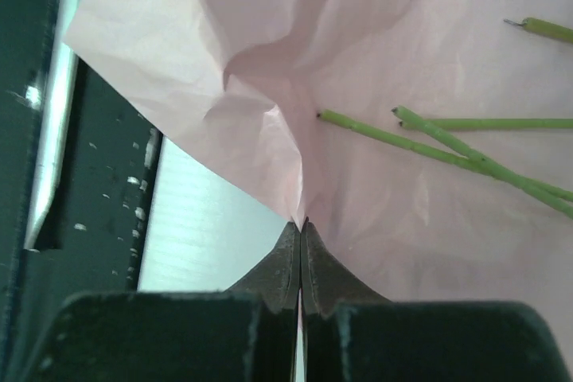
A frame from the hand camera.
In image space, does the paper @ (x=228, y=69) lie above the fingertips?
yes
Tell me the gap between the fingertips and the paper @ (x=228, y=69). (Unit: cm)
7.2
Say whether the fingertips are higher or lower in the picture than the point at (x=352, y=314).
higher
